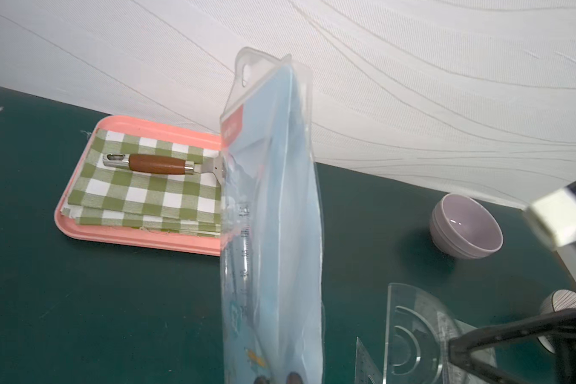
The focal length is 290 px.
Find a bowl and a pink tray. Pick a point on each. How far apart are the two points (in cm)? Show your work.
Bowl: pixel (463, 220), depth ≈ 51.3 cm
Pink tray: pixel (119, 123), depth ≈ 45.4 cm
Gap across the image ≈ 60.1 cm
Depth gap = 51.3 − 45.4 = 5.9 cm
Total distance = √(gap across the image² + depth gap²) = √(60.1² + 5.9²) = 60.4 cm
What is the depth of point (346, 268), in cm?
43.7
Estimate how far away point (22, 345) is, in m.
0.280
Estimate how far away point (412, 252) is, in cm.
49.1
